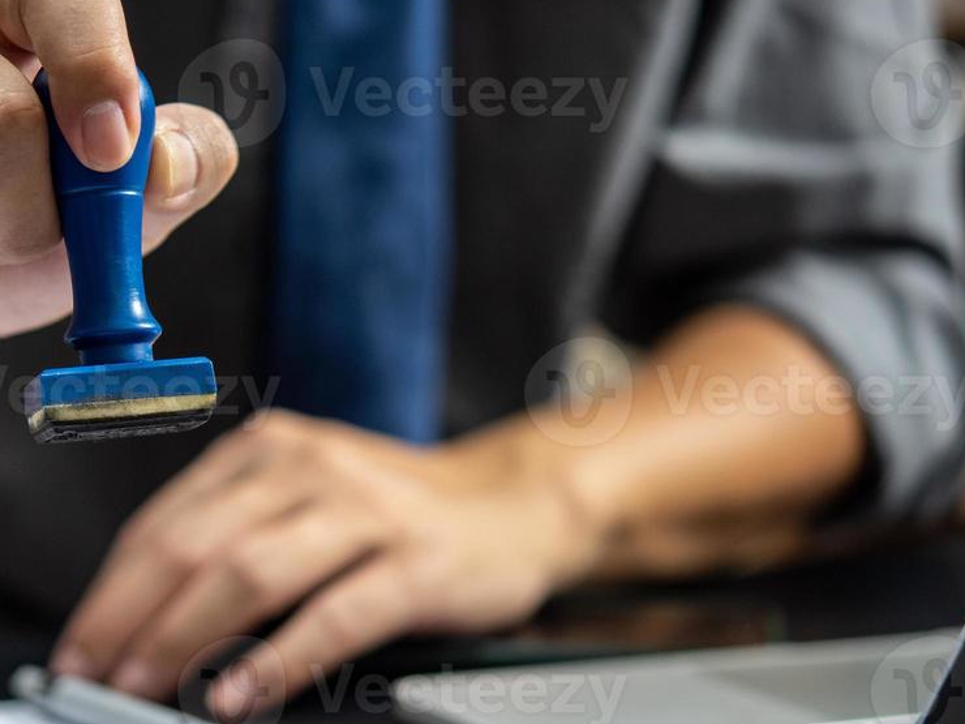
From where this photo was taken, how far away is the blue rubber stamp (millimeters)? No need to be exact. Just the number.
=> 626
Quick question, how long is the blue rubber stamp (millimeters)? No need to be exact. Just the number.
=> 89
